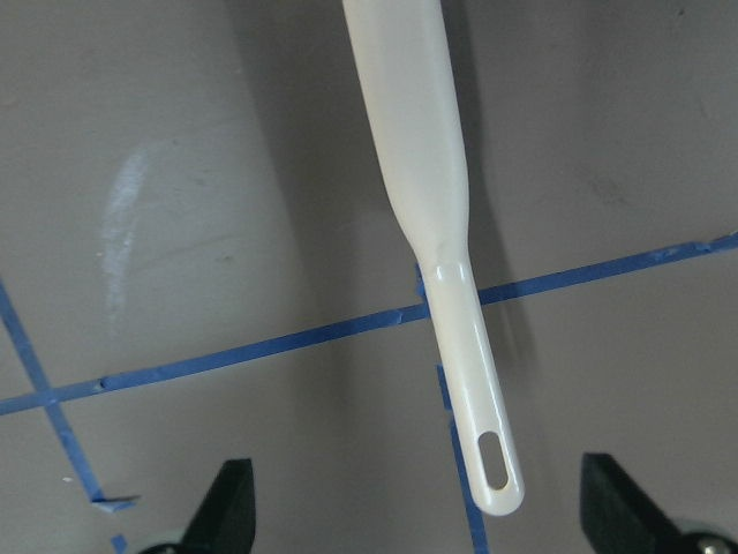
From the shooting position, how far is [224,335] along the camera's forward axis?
0.324m

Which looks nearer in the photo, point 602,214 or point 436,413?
point 602,214

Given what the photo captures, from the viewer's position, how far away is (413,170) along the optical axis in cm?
24.9

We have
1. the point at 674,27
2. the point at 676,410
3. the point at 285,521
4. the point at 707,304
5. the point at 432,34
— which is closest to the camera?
the point at 432,34

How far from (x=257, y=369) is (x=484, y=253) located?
0.153 meters

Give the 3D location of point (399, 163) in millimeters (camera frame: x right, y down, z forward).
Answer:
(10, -53, 249)

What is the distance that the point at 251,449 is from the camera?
0.352 m

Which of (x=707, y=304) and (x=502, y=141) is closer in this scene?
(x=502, y=141)

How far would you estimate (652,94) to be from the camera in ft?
0.940

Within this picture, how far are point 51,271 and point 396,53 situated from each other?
228mm

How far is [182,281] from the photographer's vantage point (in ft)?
1.024

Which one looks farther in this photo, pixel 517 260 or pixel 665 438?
pixel 665 438

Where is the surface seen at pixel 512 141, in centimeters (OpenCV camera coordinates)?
(7.2, -7.3, 28.9)

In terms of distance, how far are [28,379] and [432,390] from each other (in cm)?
24.8

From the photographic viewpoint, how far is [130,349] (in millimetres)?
325

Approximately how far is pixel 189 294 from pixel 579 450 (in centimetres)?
26.7

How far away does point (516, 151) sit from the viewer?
291mm

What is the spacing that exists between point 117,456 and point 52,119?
21.0cm

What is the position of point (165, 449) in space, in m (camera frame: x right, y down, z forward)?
(-0.138, 0.111, 0.350)

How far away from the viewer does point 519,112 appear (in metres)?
0.284

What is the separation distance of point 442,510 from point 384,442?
68mm

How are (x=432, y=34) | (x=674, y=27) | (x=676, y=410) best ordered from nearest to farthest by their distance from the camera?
(x=432, y=34), (x=674, y=27), (x=676, y=410)

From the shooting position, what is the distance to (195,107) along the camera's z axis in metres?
0.280
